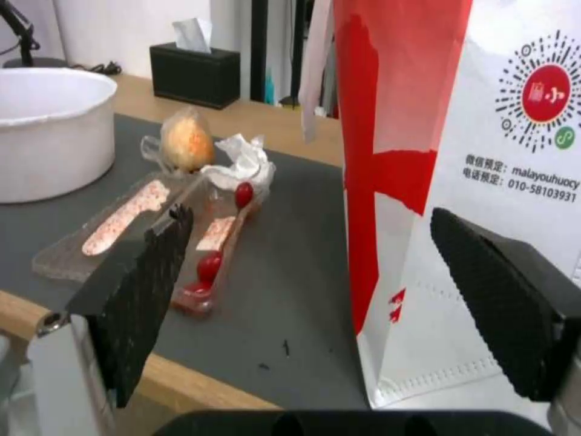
[request] Can you tell how far the point at (543,57) is from the camera? Answer in a sentence.
[reply] Relative to the camera, the point at (543,57) sits at a depth of 15.3 centimeters.
[request] is the camera less than 100 centimeters away from the point at (259,155)
Return a boolean.
[reply] True
[request] Looking at this photo, is the point at (96,357) or the point at (392,75) farther from where the picture was taken? Answer in a sentence.
[reply] Seen from the camera, of the point at (96,357) and the point at (392,75) the further one is the point at (392,75).
[request] Who is nearer to the camera, the point at (310,92) or the point at (376,145)? Answer in a sentence.
[reply] Of the point at (310,92) and the point at (376,145), the lower depth value goes to the point at (376,145).
[request] please estimate depth for the point at (111,217)
Tell me briefly.
[reply] The point at (111,217) is at a depth of 37.6 centimeters.
